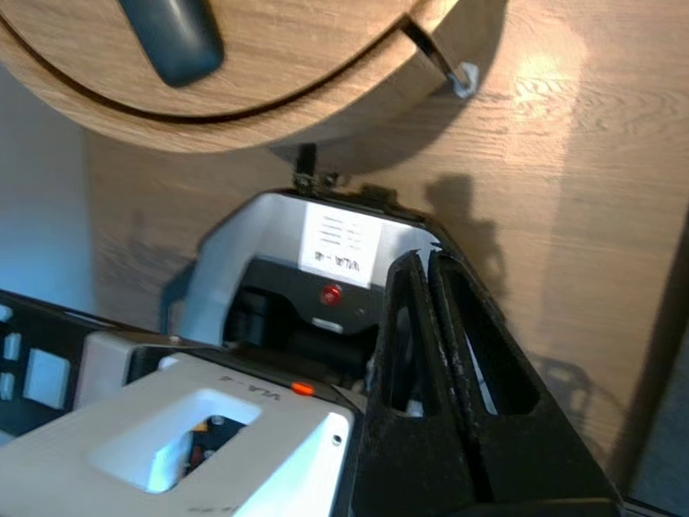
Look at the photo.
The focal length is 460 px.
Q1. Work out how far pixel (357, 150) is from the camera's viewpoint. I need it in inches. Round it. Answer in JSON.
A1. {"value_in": 34}

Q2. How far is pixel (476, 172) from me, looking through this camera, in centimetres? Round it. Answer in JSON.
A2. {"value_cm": 81}

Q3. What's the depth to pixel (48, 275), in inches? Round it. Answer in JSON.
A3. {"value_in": 40}

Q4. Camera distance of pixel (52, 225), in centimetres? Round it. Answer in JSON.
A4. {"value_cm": 101}

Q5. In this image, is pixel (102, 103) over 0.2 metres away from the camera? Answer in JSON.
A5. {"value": true}

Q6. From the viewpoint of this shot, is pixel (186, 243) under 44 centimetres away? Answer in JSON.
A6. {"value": false}

